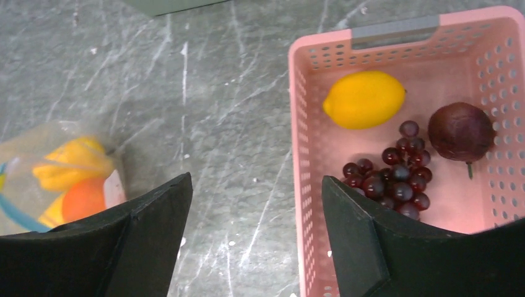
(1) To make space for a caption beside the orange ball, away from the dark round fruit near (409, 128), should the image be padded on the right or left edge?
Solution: left
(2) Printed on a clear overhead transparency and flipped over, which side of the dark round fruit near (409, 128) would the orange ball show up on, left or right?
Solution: right
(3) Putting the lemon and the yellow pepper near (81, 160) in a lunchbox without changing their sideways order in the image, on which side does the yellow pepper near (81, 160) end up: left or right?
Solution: left
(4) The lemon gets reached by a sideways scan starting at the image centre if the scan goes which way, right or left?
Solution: right
